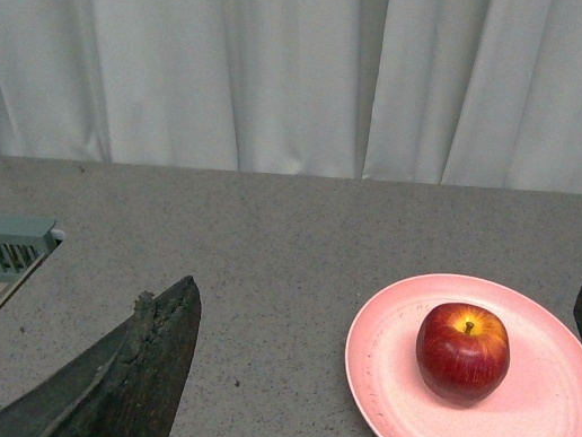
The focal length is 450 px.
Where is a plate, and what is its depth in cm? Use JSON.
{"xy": [539, 425], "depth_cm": 37.5}
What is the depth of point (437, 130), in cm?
68.5
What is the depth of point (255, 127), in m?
0.697
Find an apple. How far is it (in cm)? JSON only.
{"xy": [461, 342], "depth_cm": 36.1}
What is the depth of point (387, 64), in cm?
61.9
